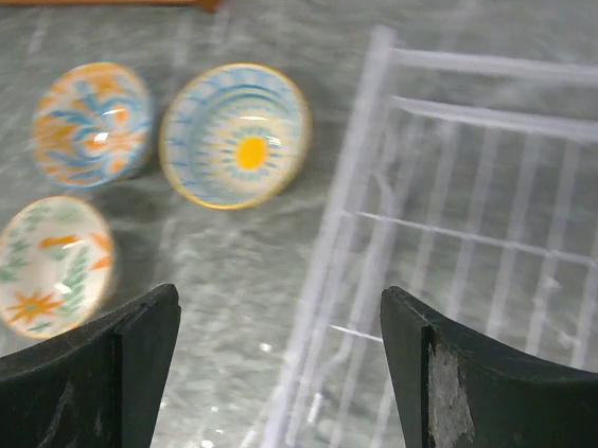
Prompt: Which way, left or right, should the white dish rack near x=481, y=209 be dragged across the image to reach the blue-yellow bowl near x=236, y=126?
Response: left

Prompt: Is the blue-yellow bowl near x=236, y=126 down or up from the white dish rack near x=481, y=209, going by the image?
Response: up

